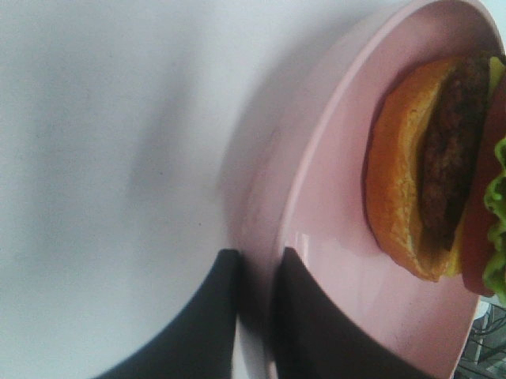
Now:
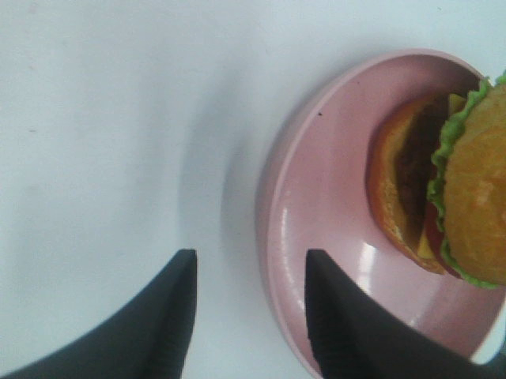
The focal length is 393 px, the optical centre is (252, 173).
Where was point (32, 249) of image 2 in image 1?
out of view
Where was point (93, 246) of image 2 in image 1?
out of view
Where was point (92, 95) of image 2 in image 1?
out of view
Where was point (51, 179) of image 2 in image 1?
out of view
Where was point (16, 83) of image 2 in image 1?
out of view
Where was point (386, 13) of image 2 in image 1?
out of view
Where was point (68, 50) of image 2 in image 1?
out of view
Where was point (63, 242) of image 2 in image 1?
out of view
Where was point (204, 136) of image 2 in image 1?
[149, 93]
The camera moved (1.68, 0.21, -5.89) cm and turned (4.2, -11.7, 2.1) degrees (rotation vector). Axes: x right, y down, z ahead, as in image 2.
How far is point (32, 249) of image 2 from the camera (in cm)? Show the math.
Same point in image 1: out of view, so can't triangulate
Depth by eye ≈ 17.0 cm
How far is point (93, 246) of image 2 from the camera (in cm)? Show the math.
Same point in image 1: out of view, so can't triangulate
Depth by eye ≈ 18.1 cm
